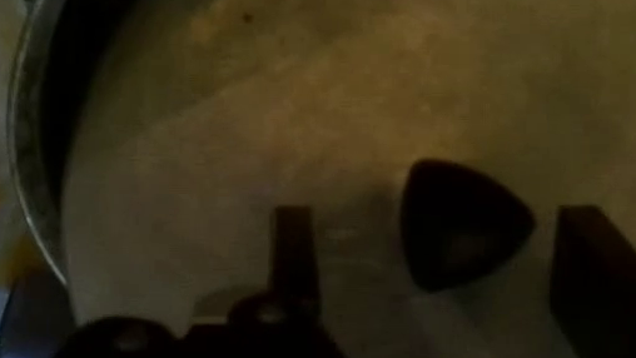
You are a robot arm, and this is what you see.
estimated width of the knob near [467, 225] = 0.02 m.
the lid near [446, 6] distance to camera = 0.17 m.
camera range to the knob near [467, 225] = 0.16 m.
